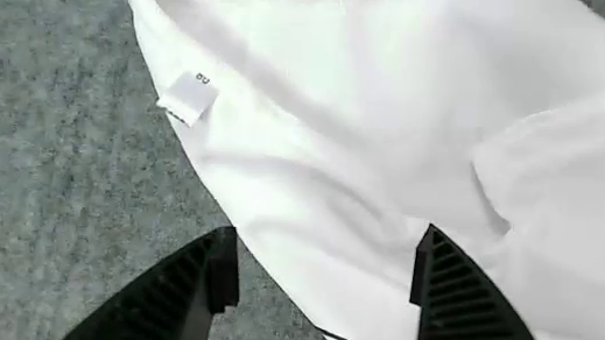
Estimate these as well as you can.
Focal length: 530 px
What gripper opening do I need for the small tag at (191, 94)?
1.8 centimeters
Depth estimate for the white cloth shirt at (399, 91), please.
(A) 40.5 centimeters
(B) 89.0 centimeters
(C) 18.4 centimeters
C
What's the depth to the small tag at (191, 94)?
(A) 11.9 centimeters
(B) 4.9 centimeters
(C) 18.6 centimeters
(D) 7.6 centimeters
C
